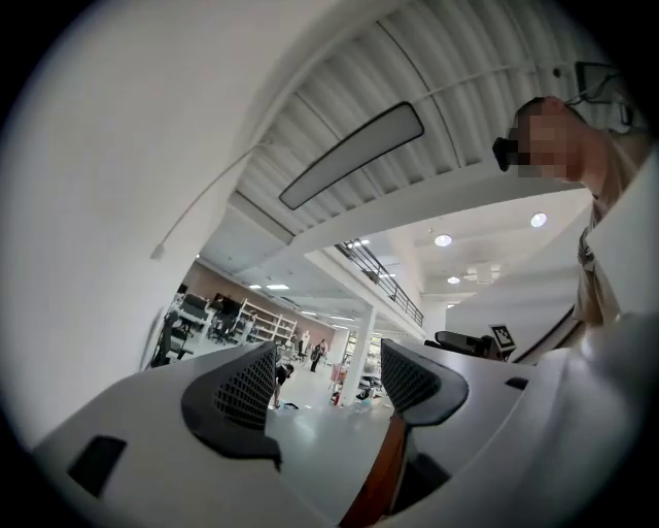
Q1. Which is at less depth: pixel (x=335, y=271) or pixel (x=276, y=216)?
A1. Pixel (x=276, y=216).

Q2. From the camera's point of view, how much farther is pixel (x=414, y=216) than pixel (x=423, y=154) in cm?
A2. 26.9 cm.

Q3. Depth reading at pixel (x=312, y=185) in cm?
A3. 108.0 cm.

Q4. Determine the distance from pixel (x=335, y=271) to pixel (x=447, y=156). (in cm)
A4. 234.7 cm.

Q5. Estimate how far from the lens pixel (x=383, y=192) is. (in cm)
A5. 133.4 cm.

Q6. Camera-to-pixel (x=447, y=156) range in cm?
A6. 83.7 cm.

